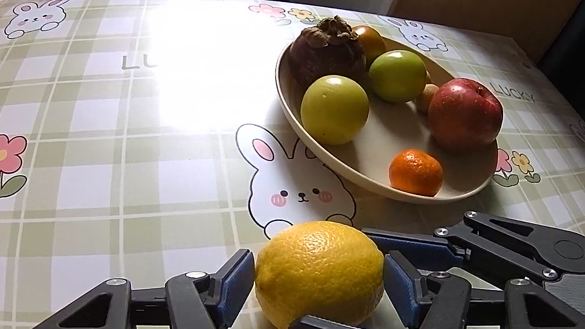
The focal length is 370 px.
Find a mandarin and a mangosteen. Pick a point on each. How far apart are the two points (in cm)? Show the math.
Mandarin: at (416, 173), depth ≈ 22.9 cm
Mangosteen: at (327, 51), depth ≈ 25.2 cm
Gap across the image ≈ 10.4 cm
Depth gap = 25.2 - 22.9 = 2.3 cm
Straight-line distance = sqrt(gap across the image^2 + depth gap^2) = sqrt(10.4^2 + 2.3^2) = 10.7 cm
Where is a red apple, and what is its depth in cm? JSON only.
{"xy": [465, 112], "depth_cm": 25.5}
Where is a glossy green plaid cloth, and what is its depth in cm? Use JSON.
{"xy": [80, 146], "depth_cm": 20.1}
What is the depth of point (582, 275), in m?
0.135
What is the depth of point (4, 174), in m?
0.168
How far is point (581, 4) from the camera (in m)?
0.498
